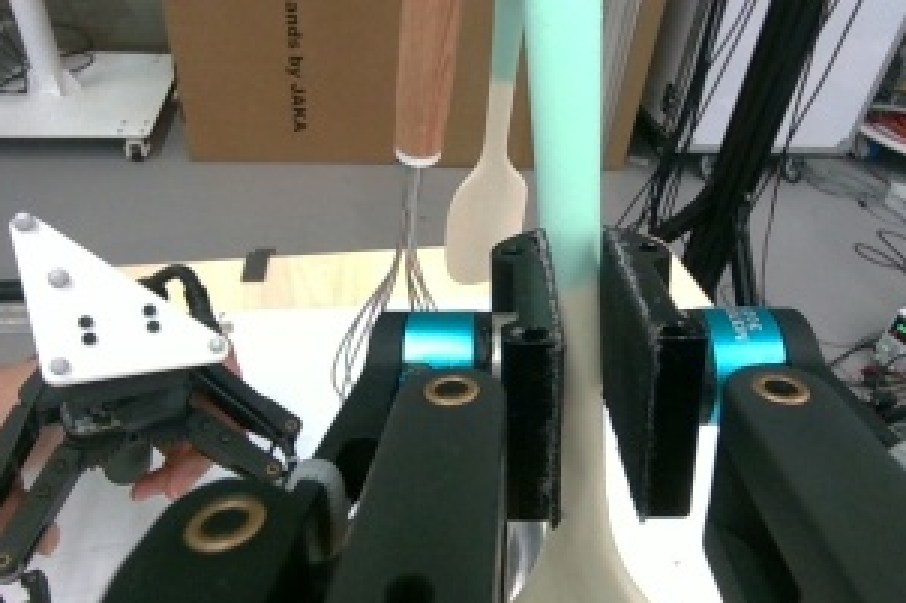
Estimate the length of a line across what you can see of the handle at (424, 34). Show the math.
Physical span ~ 1.7 cm
Endpoints: (399, 32), (456, 37)
Span in pixels = sqrt((456 - 399)**2 + (37 - 32)**2) = 57 px
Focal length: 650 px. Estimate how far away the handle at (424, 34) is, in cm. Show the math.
Depth = focal length * physical span / span in pixels = 650 * 1.7 / 57 = 19.4 cm
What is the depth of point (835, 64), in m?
2.312
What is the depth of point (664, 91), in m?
2.277
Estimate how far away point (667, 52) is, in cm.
224.2
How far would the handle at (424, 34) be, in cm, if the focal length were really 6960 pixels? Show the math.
Depth = focal length * physical span / span in pixels = 6960 * 1.7 / 57 = 207.6 cm
